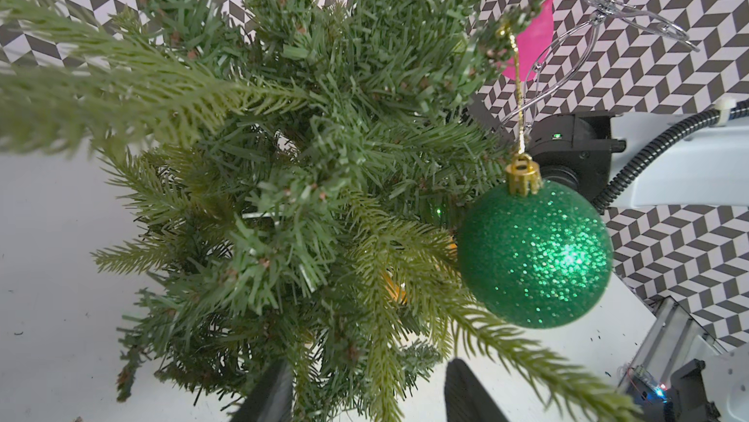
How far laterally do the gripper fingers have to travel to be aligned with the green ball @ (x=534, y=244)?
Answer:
right 7.1 centimetres
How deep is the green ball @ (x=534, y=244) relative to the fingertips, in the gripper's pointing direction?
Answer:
approximately 3.7 centimetres
